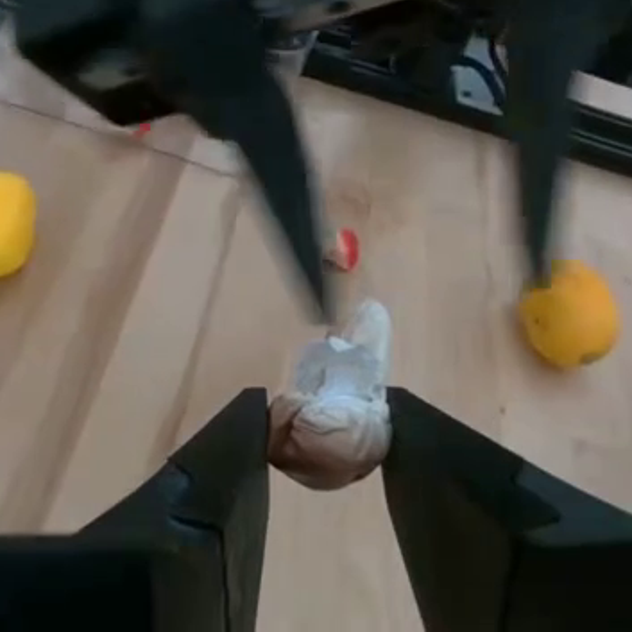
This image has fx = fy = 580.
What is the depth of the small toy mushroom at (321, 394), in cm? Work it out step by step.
Actual size ≈ 1.8 cm
Edge pixels: (280, 394), (385, 394)
Size in the image = 385 - 280 = 105 px
Distance from the camera = focal length × actual size / size in the image = 580 × 1.8 / 105 = 9.9 cm
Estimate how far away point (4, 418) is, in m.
0.29
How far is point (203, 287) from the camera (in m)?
0.36
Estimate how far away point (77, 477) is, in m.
0.28
